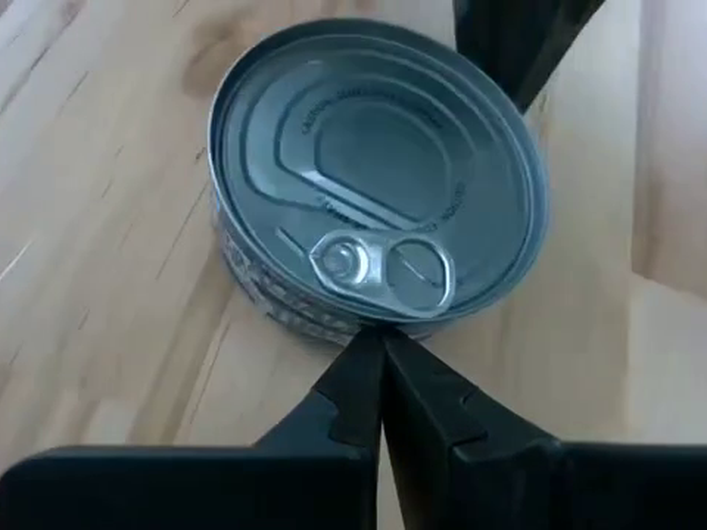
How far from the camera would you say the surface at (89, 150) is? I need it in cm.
13.3
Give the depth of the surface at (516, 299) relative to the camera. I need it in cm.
15.0
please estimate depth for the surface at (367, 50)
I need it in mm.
125
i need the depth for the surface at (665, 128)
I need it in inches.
7.7
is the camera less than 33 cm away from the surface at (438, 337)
Yep
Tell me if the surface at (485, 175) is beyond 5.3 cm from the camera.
Yep
